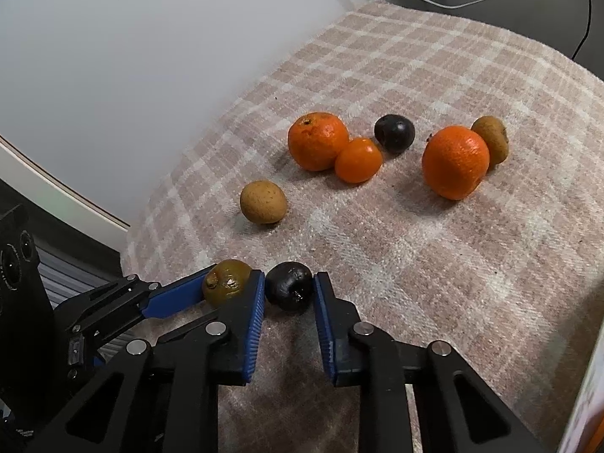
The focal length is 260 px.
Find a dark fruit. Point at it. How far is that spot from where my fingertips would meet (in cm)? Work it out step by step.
Where the fingertips would meet: at (287, 285), depth ≈ 12.9 cm
Dark fruit: at (289, 288), depth ≈ 11.8 cm
Ahead = object depth − fingertip depth = 11.8 − 12.9 = -1.1 cm
Right of the fingertips ≈ 0.1 cm
Down from the fingertips ≈ -0.2 cm
Straight-line distance = √(ahead² + right² + down²) = √((-1.1)² + 0.1² + (-0.2)²) = 1.1 cm
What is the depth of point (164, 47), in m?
0.212
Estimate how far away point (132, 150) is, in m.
0.262
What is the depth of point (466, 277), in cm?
9.6
